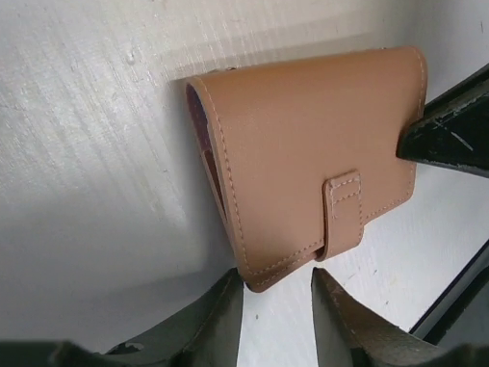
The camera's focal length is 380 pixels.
(1) For this frame, decide whether the end effector is aligned with the thin brown card holder near <298, 137> to within 2 centimeters. Answer yes or no.
Solution: no
(2) Moving forward 5.4 centimeters along where it's aimed, does the hand stay short of the thin brown card holder near <298, 137>? Answer yes or no.
Solution: no
